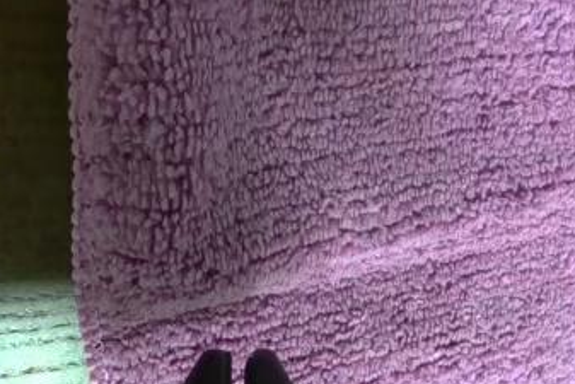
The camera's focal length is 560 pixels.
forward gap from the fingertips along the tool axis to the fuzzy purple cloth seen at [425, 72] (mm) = 31
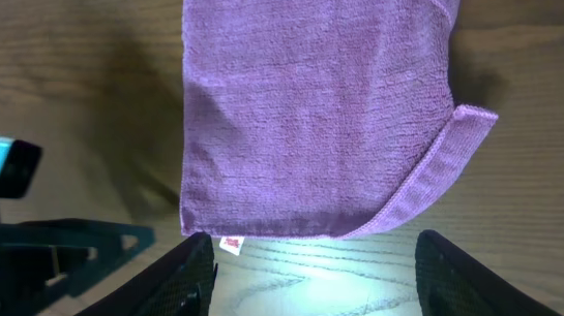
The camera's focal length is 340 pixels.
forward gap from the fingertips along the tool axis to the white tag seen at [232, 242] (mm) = 170
